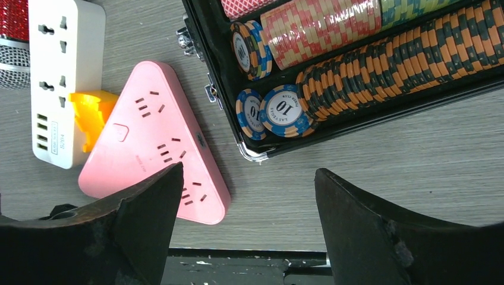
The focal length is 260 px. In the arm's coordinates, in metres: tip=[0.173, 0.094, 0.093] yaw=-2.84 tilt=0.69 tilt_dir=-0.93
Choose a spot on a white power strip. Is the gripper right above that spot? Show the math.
White power strip: pixel (67, 21)
Going straight down, the gripper lands at: (265, 151)
Gap right in the image ~ -0.172 m
Gap up in the image ~ 0.101 m
Image right, in the arm's axes = (cos(yaw), sin(yaw)) = (cos(-2.84), sin(-2.84)) = (-0.955, -0.297)
Image up, in the arm's axes = (-sin(yaw), cos(yaw)) = (0.297, -0.955)
Move = gap right * image right + gap up * image up = -0.172 * (-0.955, -0.297) + 0.101 * (0.297, -0.955) = (0.194, -0.045) m
New position = tip + move = (0.173, 0.094) + (0.194, -0.045) = (0.367, 0.049) m
Length of the move = sqrt(0.194**2 + (-0.045)**2) = 0.199 m
Lined up (within 0.02 m)? 0.199 >= 0.02, so no
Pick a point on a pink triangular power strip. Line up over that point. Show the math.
Pink triangular power strip: pixel (151, 136)
Going straight down, the gripper lands at: (265, 151)
Gap right in the image ~ -0.099 m
Gap up in the image ~ 0.006 m
Image right, in the arm's axes = (cos(yaw), sin(yaw)) = (cos(-2.84), sin(-2.84)) = (-0.955, -0.297)
Image up, in the arm's axes = (-sin(yaw), cos(yaw)) = (0.297, -0.955)
Move = gap right * image right + gap up * image up = -0.099 * (-0.955, -0.297) + 0.006 * (0.297, -0.955) = (0.096, 0.024) m
New position = tip + move = (0.173, 0.094) + (0.096, 0.024) = (0.269, 0.118) m
Length of the move = sqrt(0.096**2 + 0.024**2) = 0.099 m
Lined up before the move (within 0.02 m)? 0.099 >= 0.02, so no
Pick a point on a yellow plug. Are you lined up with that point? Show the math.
Yellow plug: pixel (93, 103)
Going straight down, the gripper lands at: (265, 151)
Gap right in the image ~ -0.160 m
Gap up in the image ~ 0.032 m
Image right, in the arm's axes = (cos(yaw), sin(yaw)) = (cos(-2.84), sin(-2.84)) = (-0.955, -0.297)
Image up, in the arm's axes = (-sin(yaw), cos(yaw)) = (0.297, -0.955)
Move = gap right * image right + gap up * image up = -0.160 * (-0.955, -0.297) + 0.032 * (0.297, -0.955) = (0.162, 0.017) m
New position = tip + move = (0.173, 0.094) + (0.162, 0.017) = (0.335, 0.111) m
Length of the move = sqrt(0.162**2 + 0.017**2) = 0.163 m
Lined up (within 0.02 m)? 0.163 >= 0.02, so no
